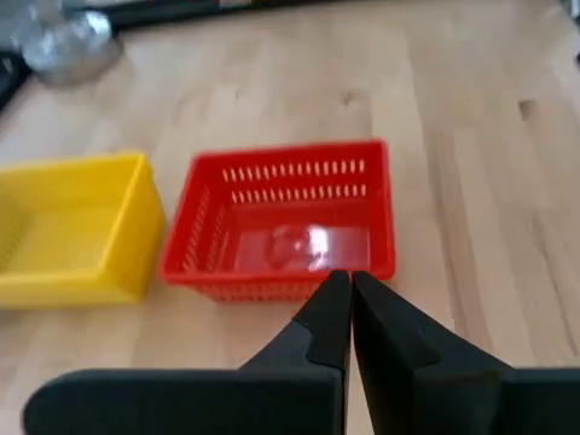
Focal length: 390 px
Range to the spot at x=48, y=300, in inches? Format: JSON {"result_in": 11.9}
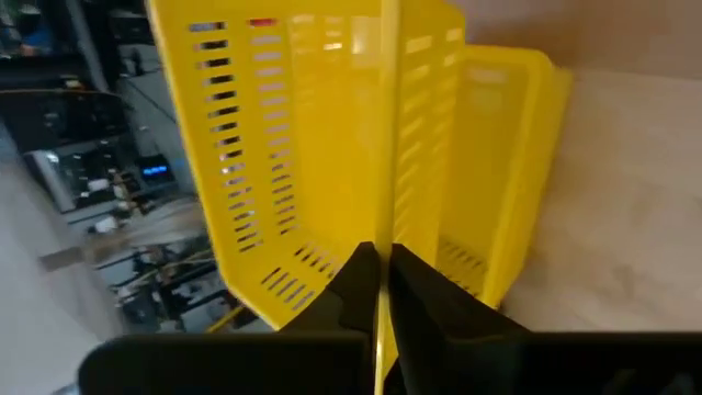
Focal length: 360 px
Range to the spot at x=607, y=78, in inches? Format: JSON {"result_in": 6.4}
